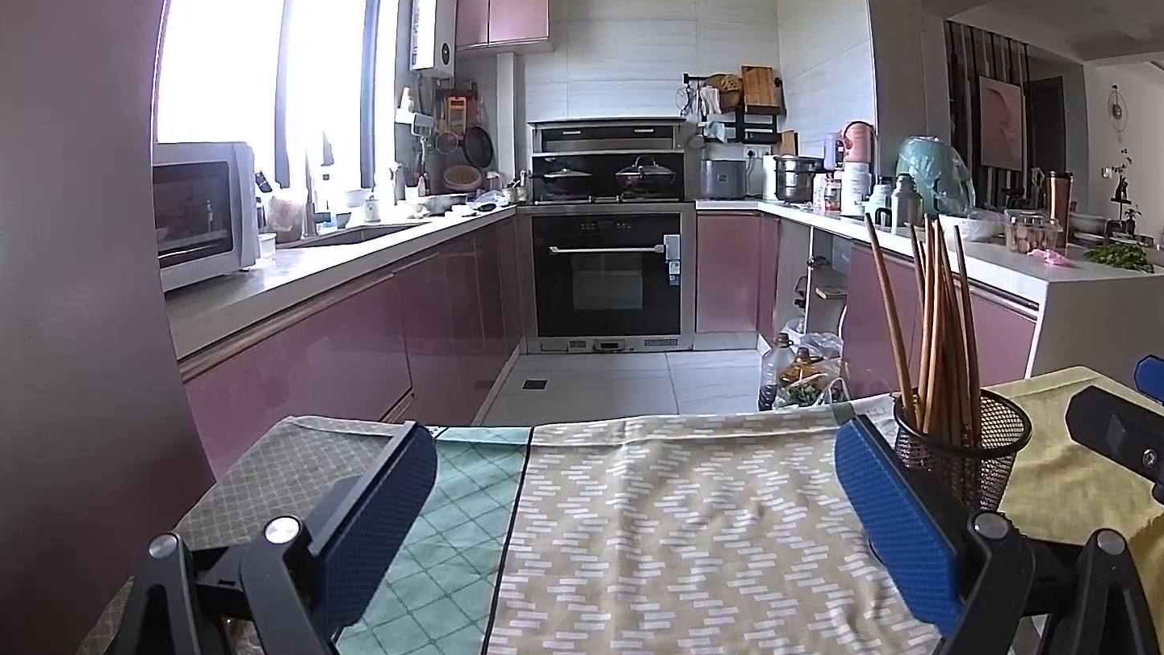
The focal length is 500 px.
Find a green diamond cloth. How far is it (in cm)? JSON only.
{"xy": [438, 536], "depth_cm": 27.9}
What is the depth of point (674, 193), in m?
2.675
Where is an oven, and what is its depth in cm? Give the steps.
Position in the image: (608, 278)
Edge pixels: (525, 279), (693, 275)
Span in pixels = √((693 − 525)² + (279 − 275)²) = 168 px
Actual span ≈ 86.5 cm
Distance = focal length × actual span / span in pixels = 500 × 86.5 / 168 = 257.4 cm
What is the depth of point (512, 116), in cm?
281.9
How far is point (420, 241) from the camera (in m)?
1.276
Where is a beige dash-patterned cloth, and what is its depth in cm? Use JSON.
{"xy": [672, 552], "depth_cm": 27.6}
